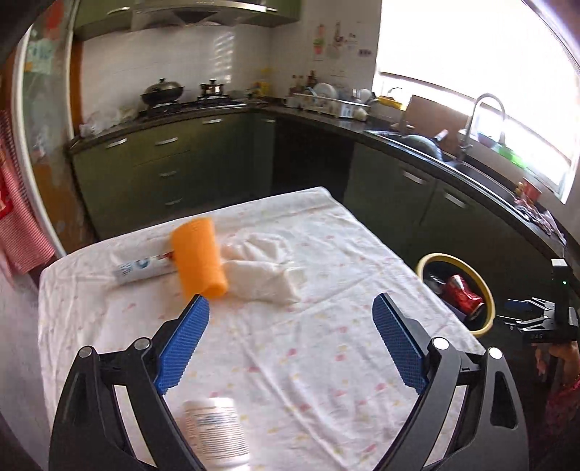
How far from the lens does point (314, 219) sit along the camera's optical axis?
1.367 feet

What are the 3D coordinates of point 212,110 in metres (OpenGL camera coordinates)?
(-0.480, 0.826, -1.197)

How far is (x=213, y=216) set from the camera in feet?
1.18

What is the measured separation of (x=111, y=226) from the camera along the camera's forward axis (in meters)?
1.16

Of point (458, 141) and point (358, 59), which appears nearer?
point (458, 141)

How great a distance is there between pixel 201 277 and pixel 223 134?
54.38 inches

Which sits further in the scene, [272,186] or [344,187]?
[272,186]

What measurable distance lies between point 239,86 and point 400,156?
1.64 metres

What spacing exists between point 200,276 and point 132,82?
1.82 m

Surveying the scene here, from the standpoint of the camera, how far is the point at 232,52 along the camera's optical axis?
1.39 meters

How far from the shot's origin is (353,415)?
0.16 m

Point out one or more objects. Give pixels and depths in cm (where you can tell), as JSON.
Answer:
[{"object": "toothpaste tube", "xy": [140, 267], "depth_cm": 25.4}, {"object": "white pill bottle", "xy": [216, 433]}, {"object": "stove", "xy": [189, 105], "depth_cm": 127.8}, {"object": "sink", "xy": [483, 180]}, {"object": "cloth-covered table", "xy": [326, 362], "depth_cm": 21.1}, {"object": "orange cup", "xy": [198, 258], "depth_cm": 25.7}]

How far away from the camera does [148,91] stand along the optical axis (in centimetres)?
99.8

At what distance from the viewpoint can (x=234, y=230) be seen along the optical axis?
365mm

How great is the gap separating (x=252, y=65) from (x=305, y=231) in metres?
2.00

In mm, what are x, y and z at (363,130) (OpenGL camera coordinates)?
(355, 505, -906)

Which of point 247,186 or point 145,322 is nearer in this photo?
point 145,322

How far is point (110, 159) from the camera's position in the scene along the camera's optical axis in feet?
3.09
